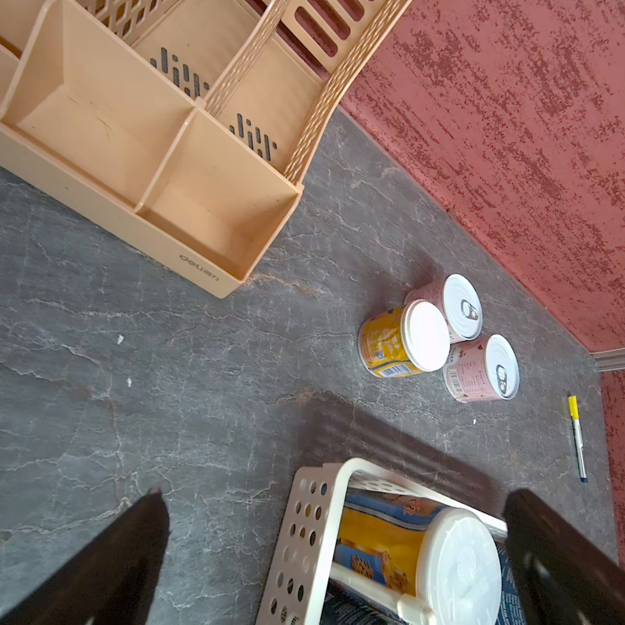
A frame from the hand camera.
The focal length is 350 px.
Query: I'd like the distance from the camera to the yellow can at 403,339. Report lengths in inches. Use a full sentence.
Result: From the lens, the yellow can at 403,339 is about 13.0 inches away.
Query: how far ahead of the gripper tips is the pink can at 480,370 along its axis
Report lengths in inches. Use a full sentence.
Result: Only counting the approach direction, the pink can at 480,370 is forward of the fingertip plane by 11.2 inches.
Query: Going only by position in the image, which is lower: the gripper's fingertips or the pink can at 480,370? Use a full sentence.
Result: In the image, the gripper's fingertips appear lower than the pink can at 480,370.
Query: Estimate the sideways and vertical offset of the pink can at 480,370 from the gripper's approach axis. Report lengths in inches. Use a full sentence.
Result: To line the gripper up with the pink can at 480,370 in its own frame, it should move 6.8 inches right and 6.4 inches down.
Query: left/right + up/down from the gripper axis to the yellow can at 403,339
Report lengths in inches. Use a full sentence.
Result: The in-plane displacement from the gripper axis to the yellow can at 403,339 amounts to 2.5 inches right and 3.3 inches down.
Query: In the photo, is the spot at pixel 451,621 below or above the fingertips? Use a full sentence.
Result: The spot at pixel 451,621 appears below the fingertips in the photo.
